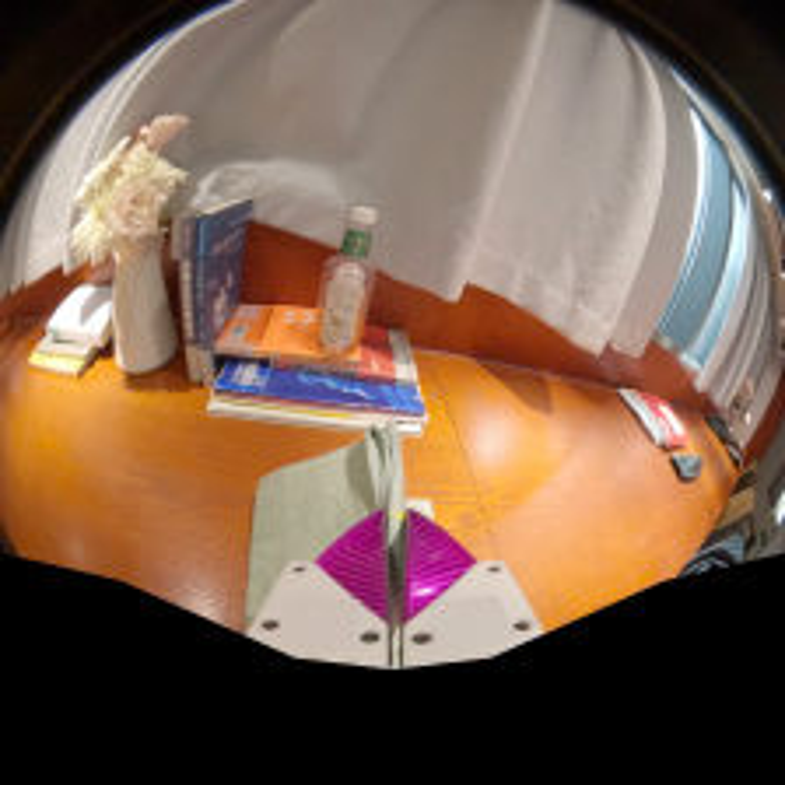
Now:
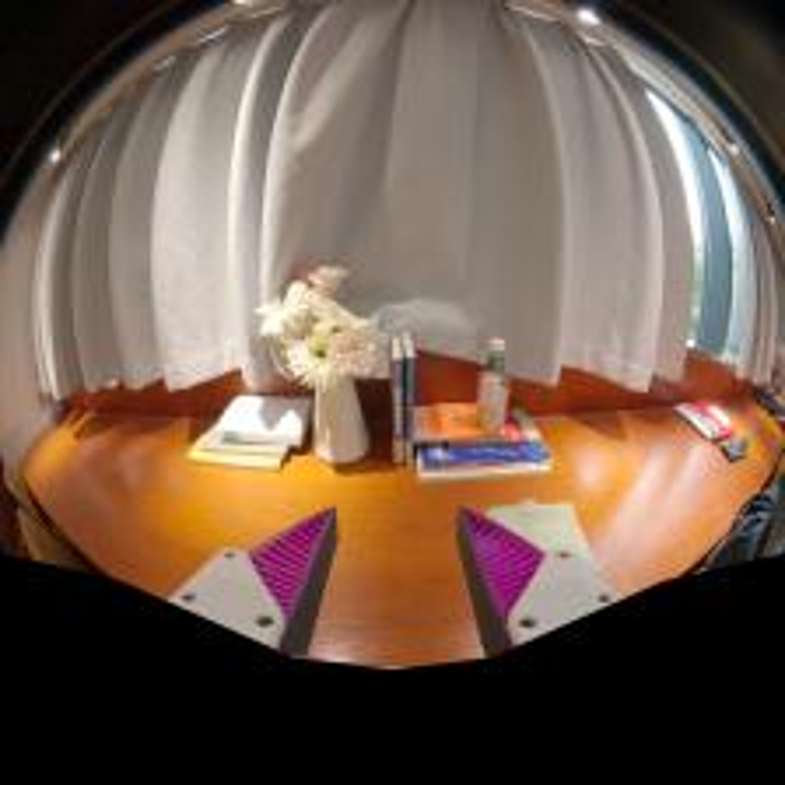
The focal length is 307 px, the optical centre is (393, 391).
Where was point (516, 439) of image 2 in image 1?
[377, 374]
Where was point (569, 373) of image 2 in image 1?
[484, 298]
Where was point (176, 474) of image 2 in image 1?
[19, 383]
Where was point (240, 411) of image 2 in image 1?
[71, 304]
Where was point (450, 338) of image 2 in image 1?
[308, 210]
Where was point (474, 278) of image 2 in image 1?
[366, 138]
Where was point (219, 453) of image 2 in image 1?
[46, 355]
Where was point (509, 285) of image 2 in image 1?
[412, 146]
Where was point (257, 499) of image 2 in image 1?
[51, 413]
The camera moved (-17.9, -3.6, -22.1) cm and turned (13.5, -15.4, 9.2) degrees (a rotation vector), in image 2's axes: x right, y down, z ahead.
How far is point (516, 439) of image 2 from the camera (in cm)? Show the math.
In image 1: (377, 374)
Lens distortion: too large to triangulate
Depth ~ 64.5 cm
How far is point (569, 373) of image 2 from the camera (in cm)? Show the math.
In image 1: (484, 298)
Lens distortion: too large to triangulate
Depth ~ 74.5 cm
